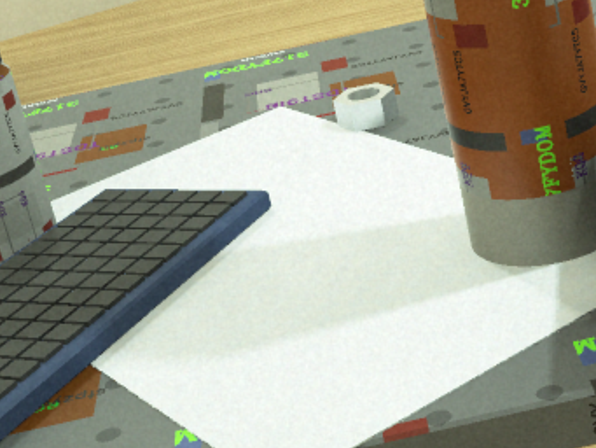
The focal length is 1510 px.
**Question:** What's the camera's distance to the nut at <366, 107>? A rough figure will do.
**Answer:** approx. 1060 mm

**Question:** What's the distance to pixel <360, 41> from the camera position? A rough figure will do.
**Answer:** approx. 1274 mm

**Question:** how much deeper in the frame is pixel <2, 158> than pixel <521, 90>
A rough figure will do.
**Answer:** approx. 187 mm

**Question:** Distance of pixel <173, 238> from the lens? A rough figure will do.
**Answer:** approx. 915 mm

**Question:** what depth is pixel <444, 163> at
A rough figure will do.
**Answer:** approx. 976 mm

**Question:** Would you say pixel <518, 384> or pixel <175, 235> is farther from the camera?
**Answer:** pixel <175, 235>

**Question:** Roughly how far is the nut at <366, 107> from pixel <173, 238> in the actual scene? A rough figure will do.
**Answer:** approx. 209 mm

